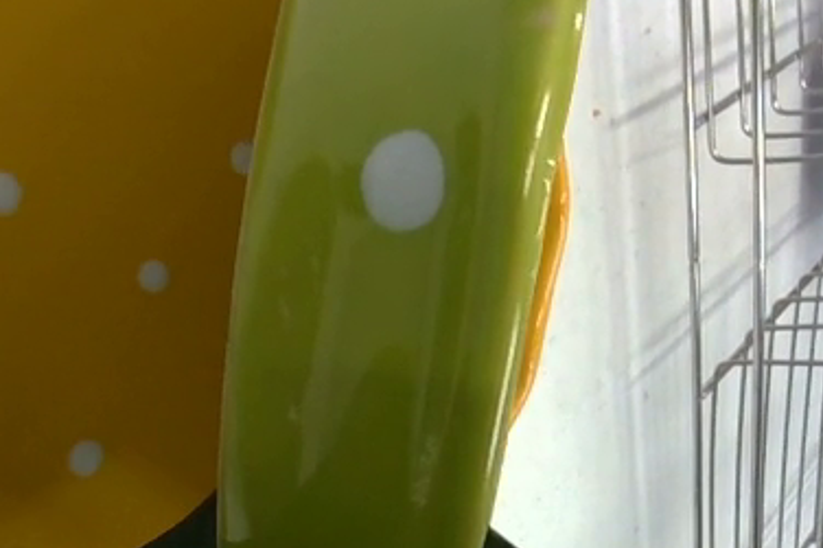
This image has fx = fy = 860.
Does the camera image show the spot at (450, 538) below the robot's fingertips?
yes

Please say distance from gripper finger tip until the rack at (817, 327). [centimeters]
roughly 43.6 cm

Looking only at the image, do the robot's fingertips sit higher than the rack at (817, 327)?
no

